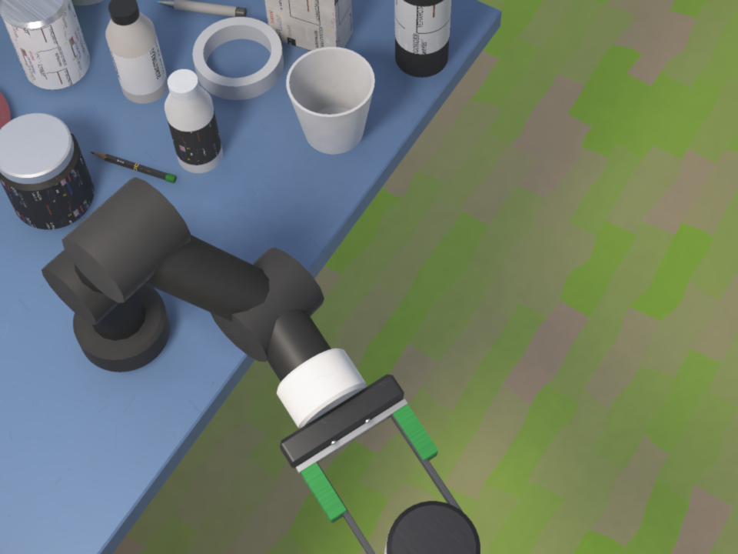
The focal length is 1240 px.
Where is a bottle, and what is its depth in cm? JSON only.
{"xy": [135, 52], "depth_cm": 129.5}
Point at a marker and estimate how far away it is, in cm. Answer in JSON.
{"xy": [204, 8], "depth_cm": 142.1}
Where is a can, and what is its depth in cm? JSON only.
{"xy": [47, 41], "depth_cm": 130.7}
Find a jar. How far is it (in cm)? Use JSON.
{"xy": [44, 171], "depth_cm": 120.6}
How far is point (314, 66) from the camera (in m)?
1.305
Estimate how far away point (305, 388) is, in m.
1.028
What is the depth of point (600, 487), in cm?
186.2
